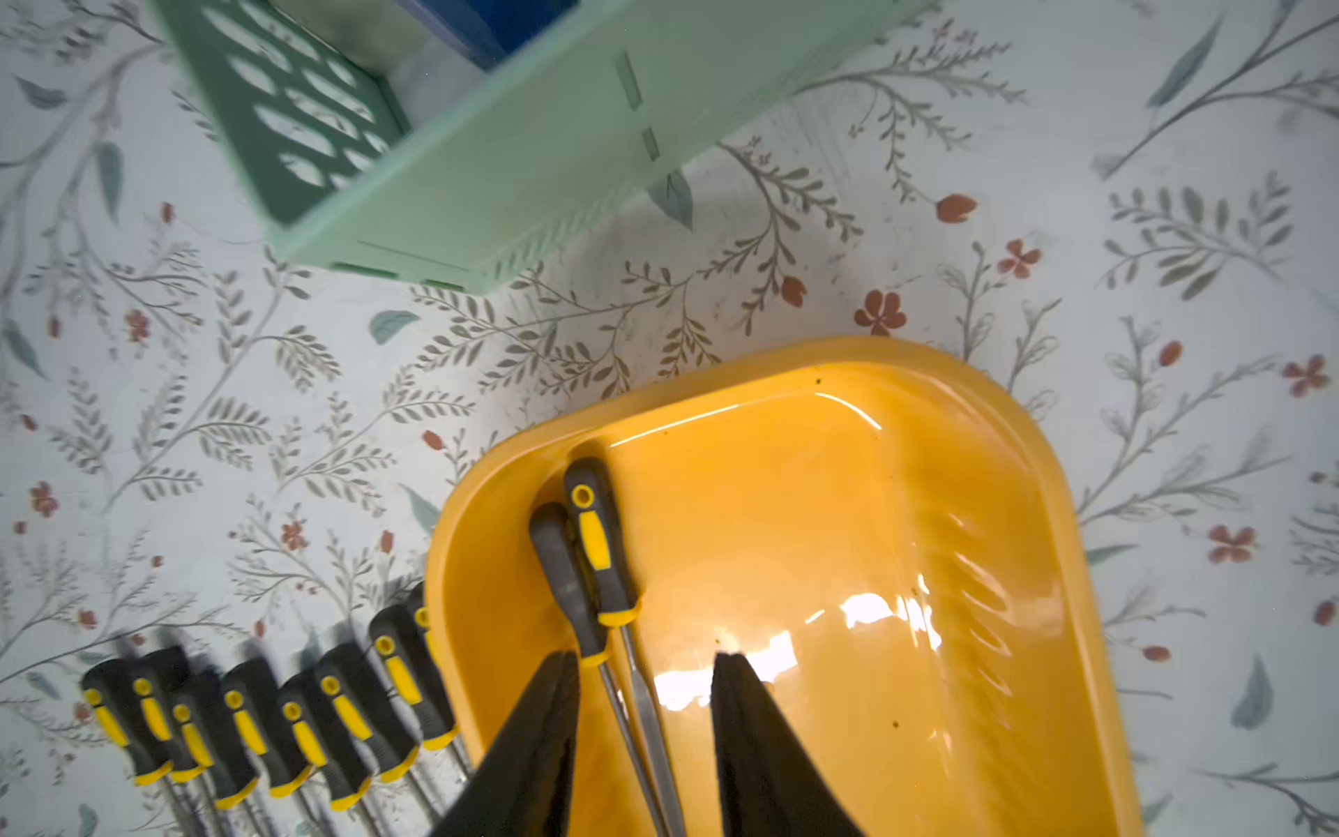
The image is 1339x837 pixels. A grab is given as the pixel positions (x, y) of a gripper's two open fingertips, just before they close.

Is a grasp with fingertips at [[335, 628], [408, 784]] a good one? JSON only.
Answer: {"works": true}

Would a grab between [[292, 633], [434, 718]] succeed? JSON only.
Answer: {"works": false, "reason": "blocked"}

